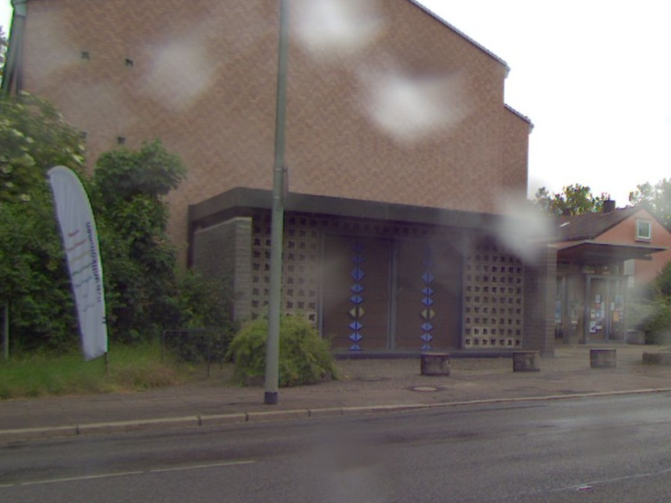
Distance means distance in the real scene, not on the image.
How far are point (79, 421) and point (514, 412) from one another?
17.9 ft

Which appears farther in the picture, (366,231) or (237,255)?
(366,231)

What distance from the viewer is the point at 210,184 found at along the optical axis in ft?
79.2

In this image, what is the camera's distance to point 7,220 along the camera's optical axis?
15666 millimetres

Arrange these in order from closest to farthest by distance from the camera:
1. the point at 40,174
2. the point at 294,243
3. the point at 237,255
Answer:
the point at 40,174, the point at 237,255, the point at 294,243

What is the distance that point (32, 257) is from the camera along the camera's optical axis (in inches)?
632

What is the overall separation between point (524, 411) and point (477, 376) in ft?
13.6

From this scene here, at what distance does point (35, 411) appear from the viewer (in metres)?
11.1

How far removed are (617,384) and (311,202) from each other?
9.25 metres

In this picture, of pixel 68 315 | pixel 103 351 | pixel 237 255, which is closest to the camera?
pixel 103 351

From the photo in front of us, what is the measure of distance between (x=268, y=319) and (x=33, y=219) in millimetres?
6350

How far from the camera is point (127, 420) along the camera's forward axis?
34.6 feet

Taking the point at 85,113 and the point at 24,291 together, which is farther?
the point at 85,113

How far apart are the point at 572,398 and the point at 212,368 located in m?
7.31

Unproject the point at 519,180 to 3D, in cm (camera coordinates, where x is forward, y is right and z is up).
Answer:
(3154, 746, 280)

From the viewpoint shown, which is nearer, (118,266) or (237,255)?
(118,266)

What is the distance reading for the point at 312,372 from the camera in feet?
47.4

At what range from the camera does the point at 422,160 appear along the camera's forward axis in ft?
88.4

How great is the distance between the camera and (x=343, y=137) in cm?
2586

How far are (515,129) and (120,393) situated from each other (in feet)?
74.6

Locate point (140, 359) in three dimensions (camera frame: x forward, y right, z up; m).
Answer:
(14.21, -3.23, -1.77)

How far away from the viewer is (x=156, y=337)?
18080 millimetres

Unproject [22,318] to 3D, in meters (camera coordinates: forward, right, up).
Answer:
(15.68, -5.59, -1.19)
